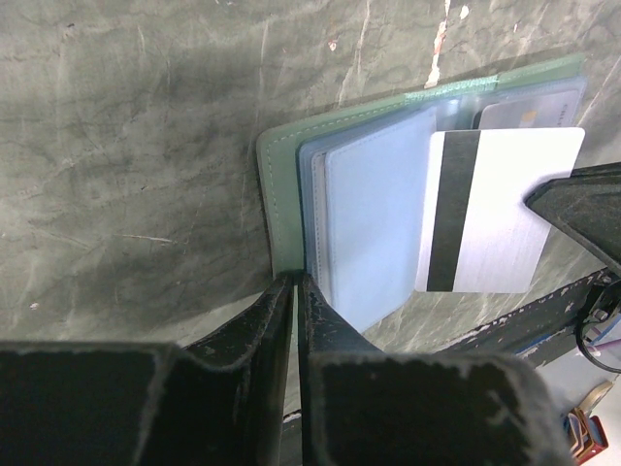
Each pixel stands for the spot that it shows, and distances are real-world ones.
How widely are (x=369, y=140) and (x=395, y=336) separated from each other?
136 mm

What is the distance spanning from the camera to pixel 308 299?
0.117m

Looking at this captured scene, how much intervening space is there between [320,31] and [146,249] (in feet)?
0.276

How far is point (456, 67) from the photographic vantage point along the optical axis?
0.466 feet

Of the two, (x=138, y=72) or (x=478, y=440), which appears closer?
(x=478, y=440)

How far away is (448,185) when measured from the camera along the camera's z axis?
0.153m

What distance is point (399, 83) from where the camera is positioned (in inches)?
5.23

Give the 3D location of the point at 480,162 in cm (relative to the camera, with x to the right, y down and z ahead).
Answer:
(6.7, -2.8, 14.7)

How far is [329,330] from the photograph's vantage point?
9.3cm

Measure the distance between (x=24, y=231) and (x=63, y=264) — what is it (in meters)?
0.014

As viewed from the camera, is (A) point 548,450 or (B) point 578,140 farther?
(B) point 578,140

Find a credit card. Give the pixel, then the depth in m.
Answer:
(505, 209), 0.158 m

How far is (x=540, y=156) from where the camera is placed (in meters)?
0.143

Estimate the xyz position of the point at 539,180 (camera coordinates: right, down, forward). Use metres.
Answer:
(0.090, -0.022, 0.149)

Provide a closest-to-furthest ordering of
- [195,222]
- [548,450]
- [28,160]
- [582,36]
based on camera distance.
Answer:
[548,450]
[28,160]
[195,222]
[582,36]

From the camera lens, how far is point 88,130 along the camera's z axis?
94mm

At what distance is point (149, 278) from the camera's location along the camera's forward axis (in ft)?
0.406

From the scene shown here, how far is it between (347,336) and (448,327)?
0.186m
